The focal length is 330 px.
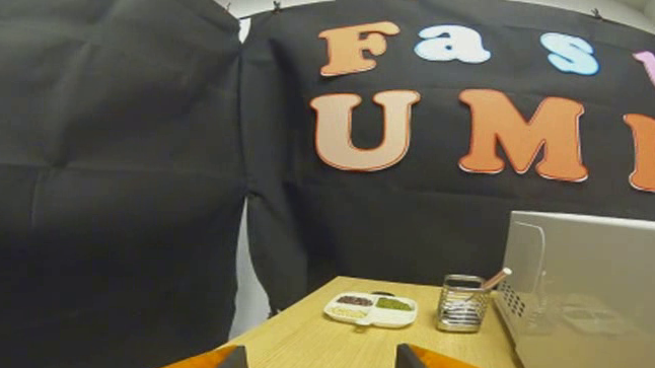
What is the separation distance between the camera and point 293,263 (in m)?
1.081

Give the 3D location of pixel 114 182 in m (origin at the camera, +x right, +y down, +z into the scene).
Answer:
(-0.501, -0.020, 0.649)

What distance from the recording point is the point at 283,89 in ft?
3.806

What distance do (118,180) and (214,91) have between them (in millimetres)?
526

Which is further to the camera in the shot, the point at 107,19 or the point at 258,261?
the point at 258,261

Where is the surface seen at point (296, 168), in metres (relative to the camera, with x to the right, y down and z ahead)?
(-0.102, -0.058, 1.070)

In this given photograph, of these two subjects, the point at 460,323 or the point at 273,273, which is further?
the point at 273,273

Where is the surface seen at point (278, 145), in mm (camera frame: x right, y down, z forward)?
(-171, -156, 1124)

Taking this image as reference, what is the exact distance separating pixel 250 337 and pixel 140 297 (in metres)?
0.434

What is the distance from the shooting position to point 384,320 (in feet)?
1.767

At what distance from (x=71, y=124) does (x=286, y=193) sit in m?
0.732

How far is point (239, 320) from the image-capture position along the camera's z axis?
1.113 meters

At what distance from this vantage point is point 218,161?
102.0cm

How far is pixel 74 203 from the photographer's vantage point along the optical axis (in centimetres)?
54.7

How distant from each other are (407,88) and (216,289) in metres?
0.952

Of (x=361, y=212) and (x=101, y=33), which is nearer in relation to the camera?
(x=101, y=33)

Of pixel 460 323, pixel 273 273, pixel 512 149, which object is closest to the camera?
pixel 460 323

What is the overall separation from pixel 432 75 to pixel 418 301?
28.92 inches

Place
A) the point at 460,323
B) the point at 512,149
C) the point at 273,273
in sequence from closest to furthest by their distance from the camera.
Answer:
the point at 460,323
the point at 512,149
the point at 273,273

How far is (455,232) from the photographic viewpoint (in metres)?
0.857

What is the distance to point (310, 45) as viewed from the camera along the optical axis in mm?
1105

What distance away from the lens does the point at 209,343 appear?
36.00 inches

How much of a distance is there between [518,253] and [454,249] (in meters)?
0.355
